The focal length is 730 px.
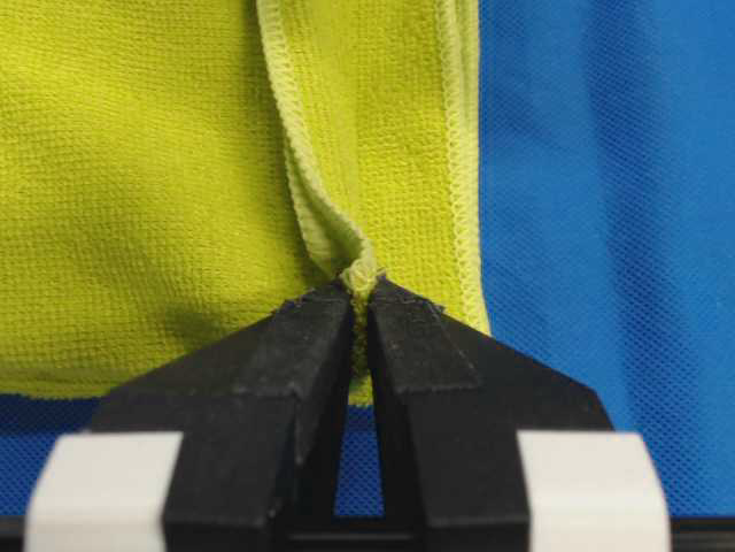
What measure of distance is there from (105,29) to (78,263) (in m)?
0.047

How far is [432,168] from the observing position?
0.141m

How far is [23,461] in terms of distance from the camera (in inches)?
5.75

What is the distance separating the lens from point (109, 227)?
0.127 m

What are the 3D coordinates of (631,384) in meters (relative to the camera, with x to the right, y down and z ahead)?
(0.057, 0.023, 0.150)

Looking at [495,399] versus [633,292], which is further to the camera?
[633,292]

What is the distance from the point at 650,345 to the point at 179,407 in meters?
0.106

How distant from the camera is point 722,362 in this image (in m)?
0.149

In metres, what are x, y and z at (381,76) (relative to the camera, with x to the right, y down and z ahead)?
(0.005, -0.038, 0.144)

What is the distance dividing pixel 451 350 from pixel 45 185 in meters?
0.079

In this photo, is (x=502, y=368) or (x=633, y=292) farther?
(x=633, y=292)

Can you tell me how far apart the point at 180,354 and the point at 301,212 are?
0.034m

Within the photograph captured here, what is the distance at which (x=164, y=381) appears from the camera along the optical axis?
0.278 ft

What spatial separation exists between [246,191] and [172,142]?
1.6cm

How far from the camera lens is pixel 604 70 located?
15.5 centimetres

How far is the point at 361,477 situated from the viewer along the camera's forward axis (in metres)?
0.150

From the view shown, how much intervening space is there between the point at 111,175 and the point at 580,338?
0.097 metres

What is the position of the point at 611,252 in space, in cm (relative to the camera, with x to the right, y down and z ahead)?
(5.4, -0.4, 15.2)

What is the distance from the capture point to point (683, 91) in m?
0.153

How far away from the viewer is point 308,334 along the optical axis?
0.332ft

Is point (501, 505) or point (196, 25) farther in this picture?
point (196, 25)
